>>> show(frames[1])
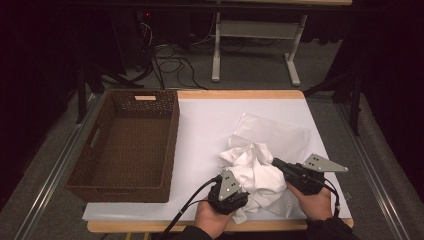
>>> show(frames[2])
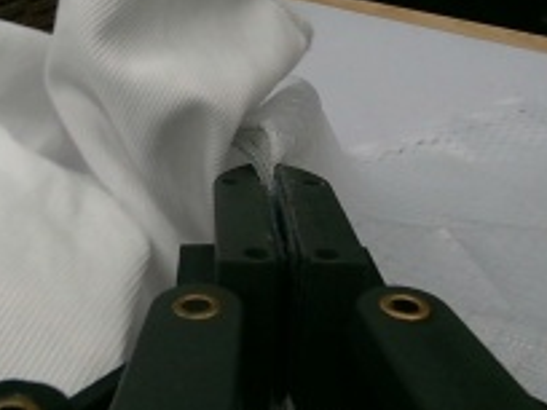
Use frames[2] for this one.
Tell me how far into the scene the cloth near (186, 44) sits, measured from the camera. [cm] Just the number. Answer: 13.4
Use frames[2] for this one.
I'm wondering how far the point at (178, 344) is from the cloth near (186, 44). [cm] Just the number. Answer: 8.8
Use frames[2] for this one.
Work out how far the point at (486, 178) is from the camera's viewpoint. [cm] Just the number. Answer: 31.5
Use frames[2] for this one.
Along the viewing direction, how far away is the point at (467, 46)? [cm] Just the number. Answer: 44.2
